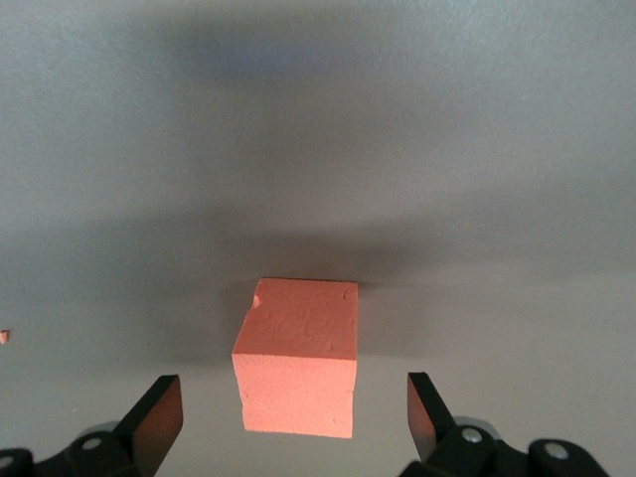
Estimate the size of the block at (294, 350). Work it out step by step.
True size ~ 8.7 cm
Edge pixels: (290, 433), (298, 279)
Size in pixels = sqrt((298 - 290)**2 + (433 - 279)**2) = 154 px
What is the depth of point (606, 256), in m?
0.211
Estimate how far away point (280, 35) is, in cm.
17.2
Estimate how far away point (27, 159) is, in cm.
21.4
